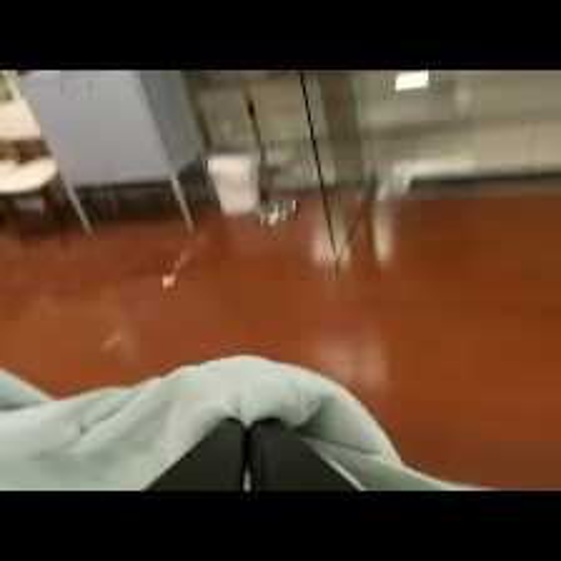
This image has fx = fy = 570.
Give me the difference in range between point 271,196 and point 219,474, the first being farther. Round it. Write numbers in words.
two hundred ninety-four centimetres
Need depth of point 349,214 from the camera. Round it. Write numbers in words.
two hundred ninety-one centimetres
is the camera less than 30 centimetres away from point 324,467
yes
From the camera, how far is point 291,449? Round it. Write numbers in words.
sixteen centimetres
depth from camera for point 219,457
Round it. Write numbers in words.
fifteen centimetres
Where along the depth axis is point 289,437, counting from the camera? Round it. Write numbers in words.
seventeen centimetres
